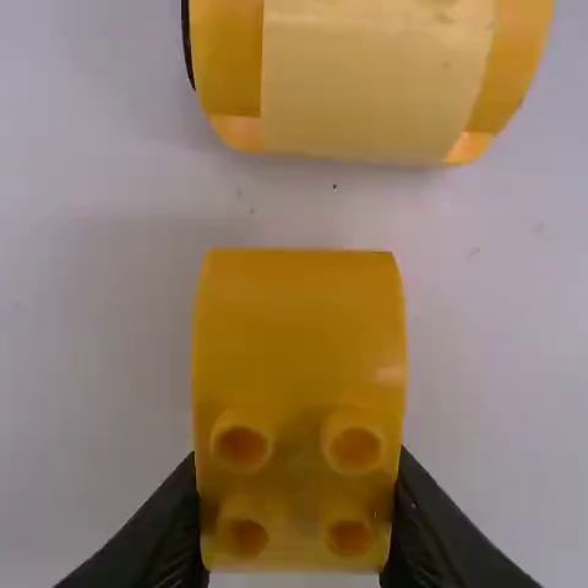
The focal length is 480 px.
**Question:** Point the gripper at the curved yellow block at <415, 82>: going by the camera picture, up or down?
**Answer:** up

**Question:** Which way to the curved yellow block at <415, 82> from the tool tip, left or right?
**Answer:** right

